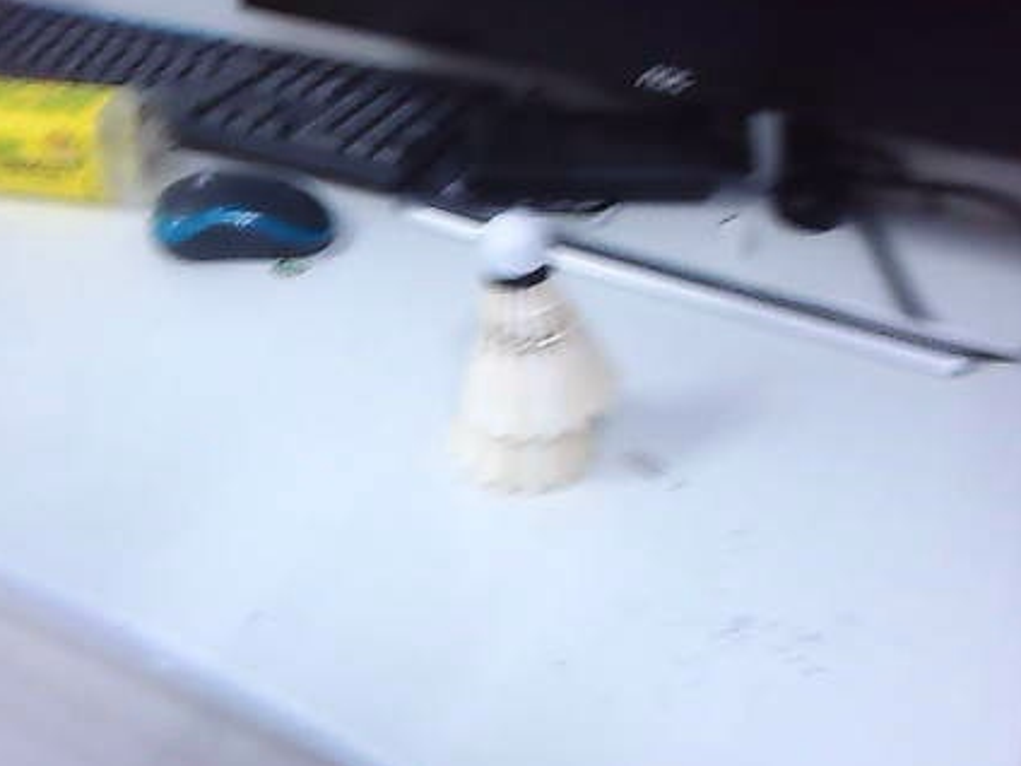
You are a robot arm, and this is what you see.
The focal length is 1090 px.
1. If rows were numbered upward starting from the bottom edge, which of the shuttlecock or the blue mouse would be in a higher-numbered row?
The blue mouse
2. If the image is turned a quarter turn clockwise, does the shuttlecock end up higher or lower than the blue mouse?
Lower
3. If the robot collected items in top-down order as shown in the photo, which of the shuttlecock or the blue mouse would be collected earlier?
The blue mouse
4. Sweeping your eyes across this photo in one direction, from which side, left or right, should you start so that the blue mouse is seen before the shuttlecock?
Left
